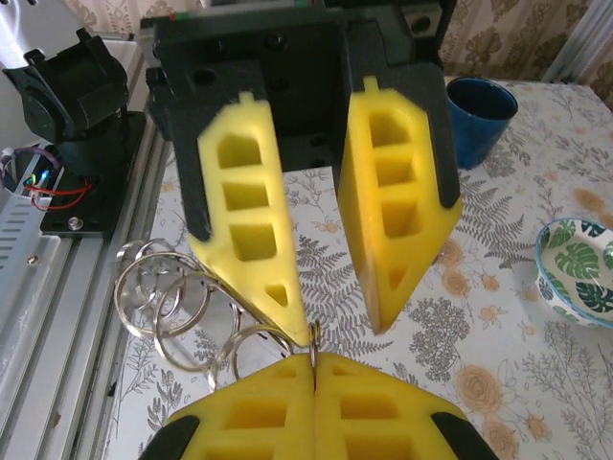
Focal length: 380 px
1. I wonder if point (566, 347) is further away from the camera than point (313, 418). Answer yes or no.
Yes.
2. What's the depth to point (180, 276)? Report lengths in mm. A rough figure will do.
359 mm.
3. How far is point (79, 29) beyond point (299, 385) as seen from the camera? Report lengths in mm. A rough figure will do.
245 mm.
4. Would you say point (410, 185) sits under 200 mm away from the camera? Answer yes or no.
Yes.
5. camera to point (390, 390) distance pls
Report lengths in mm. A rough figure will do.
71 mm.
